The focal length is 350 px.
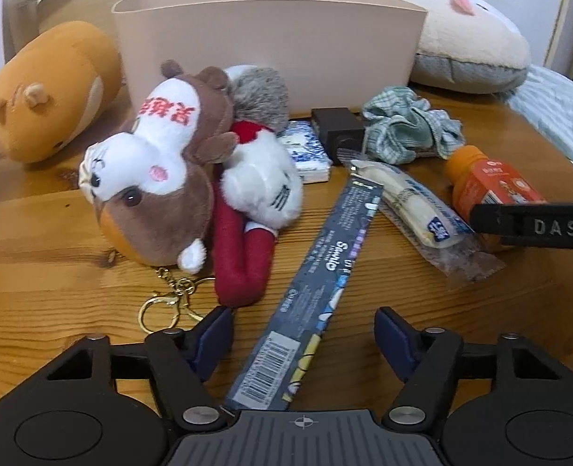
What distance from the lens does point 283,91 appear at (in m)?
0.243

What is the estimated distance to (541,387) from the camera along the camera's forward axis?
5.8cm

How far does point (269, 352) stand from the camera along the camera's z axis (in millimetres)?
133

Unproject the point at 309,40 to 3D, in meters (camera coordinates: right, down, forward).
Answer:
(0.017, -0.154, 0.250)

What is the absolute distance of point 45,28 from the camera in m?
0.419

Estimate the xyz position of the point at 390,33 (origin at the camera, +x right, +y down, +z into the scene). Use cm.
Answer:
(9.0, -17.7, 26.6)

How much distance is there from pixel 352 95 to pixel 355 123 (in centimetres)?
6.6

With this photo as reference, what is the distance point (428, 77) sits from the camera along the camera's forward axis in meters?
0.384

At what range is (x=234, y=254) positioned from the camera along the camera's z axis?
0.170 metres

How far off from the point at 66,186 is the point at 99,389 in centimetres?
23.2

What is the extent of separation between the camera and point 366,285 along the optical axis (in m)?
0.188

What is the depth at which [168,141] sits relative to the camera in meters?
0.163

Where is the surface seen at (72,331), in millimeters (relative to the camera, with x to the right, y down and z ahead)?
(-115, 52, 157)

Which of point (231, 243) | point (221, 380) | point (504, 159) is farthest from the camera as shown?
point (504, 159)

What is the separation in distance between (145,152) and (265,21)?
149mm

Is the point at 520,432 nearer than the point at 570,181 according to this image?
Yes

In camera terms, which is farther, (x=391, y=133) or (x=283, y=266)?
(x=391, y=133)

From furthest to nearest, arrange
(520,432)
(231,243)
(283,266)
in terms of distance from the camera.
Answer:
(283,266), (231,243), (520,432)

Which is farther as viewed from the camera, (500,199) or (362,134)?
(362,134)

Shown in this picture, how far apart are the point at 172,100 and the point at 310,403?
16.1cm

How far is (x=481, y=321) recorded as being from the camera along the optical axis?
0.171m

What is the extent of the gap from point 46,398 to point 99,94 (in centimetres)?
28.3

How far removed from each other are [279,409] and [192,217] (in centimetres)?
9.5
